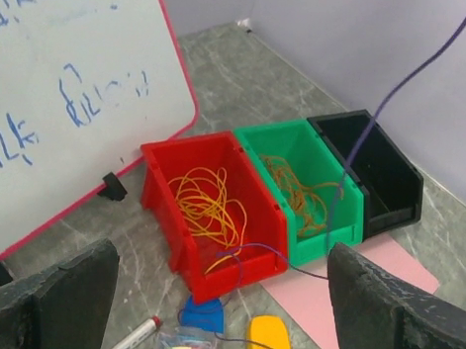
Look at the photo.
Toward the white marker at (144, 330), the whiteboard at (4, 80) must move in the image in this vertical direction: down.
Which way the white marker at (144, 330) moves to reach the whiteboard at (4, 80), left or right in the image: left.
